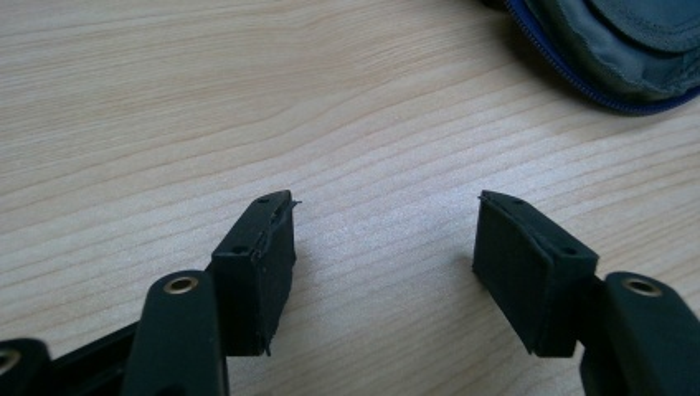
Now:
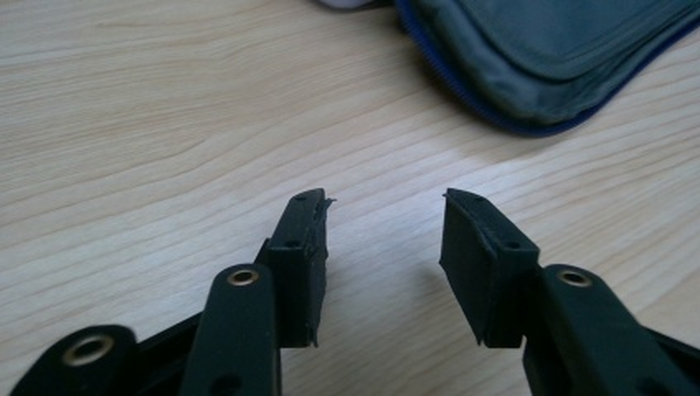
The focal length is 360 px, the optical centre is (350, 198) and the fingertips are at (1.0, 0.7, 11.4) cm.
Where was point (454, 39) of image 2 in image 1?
[556, 7]
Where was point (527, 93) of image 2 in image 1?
[633, 66]
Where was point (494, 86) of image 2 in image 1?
[598, 58]
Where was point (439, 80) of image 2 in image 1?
[536, 51]
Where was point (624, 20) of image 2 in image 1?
out of view
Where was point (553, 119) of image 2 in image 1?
[661, 95]
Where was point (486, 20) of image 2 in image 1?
out of view
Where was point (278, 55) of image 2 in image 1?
[358, 25]
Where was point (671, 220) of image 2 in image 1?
out of view
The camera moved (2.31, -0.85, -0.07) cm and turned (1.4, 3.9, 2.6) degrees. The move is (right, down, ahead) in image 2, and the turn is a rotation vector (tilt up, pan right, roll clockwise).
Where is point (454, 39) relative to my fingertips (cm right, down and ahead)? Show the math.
Same point in image 1: (556, 7)
Lens distortion: small
Without the rotation = (556, 7) rotated by (-1.4, -3.9, -2.6) degrees = (514, 16)
Shift in x = 514 − 454 = 60 px
Pixels from centre = 514 − 350 = 164 px
Depth = (focal length × move right − pixels from centre × move ahead) ÷ shift = (360 × 2.31 − 164 × (-0.07)) ÷ 60 = (831.6 − (-11.48)) ÷ 60 = 843.08 ÷ 60 = 14.1 cm
Right of the camera = (x − centre x) × depth ÷ focal length = (454 − 350) × 14.1 ÷ 360 = 4.1 cm
Down from the camera = (y − centre y) × depth ÷ focal length = (39 − 198) × 14.1 ÷ 360 = -6.2 cm
Offset = (right, down, depth) − fingertips = (4.1, -6.2, 14.1) − (1.0, 0.7, 11.4) = (3.1, -6.9, 2.7) cm
Between the fingers? no
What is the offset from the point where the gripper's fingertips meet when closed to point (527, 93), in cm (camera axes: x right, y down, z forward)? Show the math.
Same point in image 1: (633, 66)
Lens distortion: small
Without the rotation = (633, 66) rotated by (-1.4, -3.9, -2.6) degrees = (588, 71)
Shift in x = 588 − 527 = 61 px
Pixels from centre = 588 − 350 = 238 px
Depth = (focal length × move right − pixels from centre × move ahead) ÷ shift = (360 × 2.31 − 238 × (-0.07)) ÷ 61 = (831.6 − (-16.66)) ÷ 61 = 848.26 ÷ 61 = 13.9 cm
Right of the camera = (x − centre x) × depth ÷ focal length = (527 − 350) × 13.9 ÷ 360 = 6.8 cm
Down from the camera = (y − centre y) × depth ÷ focal length = (93 − 198) × 13.9 ÷ 360 = -4.1 cm
Offset = (right, down, depth) − fingertips = (6.8, -4.1, 13.9) − (1.0, 0.7, 11.4) = (5.8, -4.8, 2.5) cm
Between the fingers? no
